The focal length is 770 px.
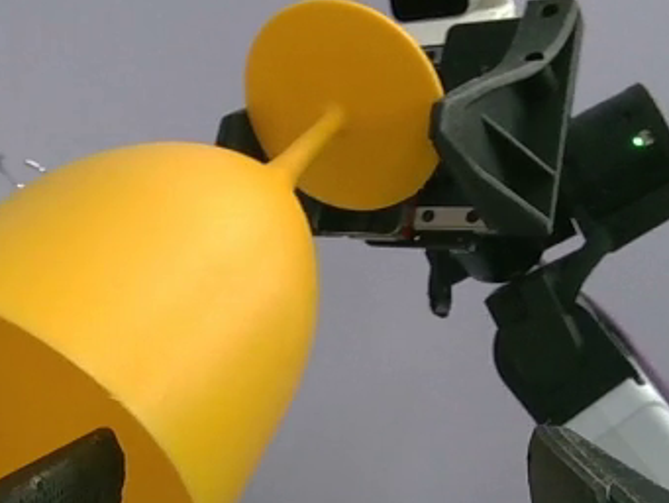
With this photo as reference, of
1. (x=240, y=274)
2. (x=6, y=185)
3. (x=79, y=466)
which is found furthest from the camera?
(x=6, y=185)

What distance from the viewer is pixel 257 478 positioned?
78.7 centimetres

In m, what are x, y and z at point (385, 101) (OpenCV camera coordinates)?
(0.017, -0.048, 0.255)

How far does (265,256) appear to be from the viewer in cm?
16.3

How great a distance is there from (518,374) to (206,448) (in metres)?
0.30

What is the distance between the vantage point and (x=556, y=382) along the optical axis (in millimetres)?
398

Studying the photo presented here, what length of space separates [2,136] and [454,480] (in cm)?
57.4

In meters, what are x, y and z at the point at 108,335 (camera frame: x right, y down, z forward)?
(-0.037, 0.014, 0.126)

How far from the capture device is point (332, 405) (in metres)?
0.76

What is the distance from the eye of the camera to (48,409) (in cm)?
13.8

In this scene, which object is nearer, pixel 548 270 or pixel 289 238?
pixel 289 238

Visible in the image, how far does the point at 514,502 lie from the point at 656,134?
1.542 feet

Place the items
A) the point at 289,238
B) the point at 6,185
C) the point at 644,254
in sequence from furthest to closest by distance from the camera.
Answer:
the point at 6,185 → the point at 644,254 → the point at 289,238

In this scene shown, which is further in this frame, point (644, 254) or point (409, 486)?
point (409, 486)

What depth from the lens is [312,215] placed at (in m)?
0.33

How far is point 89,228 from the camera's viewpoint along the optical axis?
14.3cm

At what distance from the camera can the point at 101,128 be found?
0.79m

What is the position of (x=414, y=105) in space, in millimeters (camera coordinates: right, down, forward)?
(26, -46, 253)

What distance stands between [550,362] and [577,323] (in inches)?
0.99

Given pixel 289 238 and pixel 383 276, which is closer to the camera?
pixel 289 238

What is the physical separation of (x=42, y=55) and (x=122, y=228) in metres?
0.72

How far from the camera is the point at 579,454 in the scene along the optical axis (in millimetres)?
120

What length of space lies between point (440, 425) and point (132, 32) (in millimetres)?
479
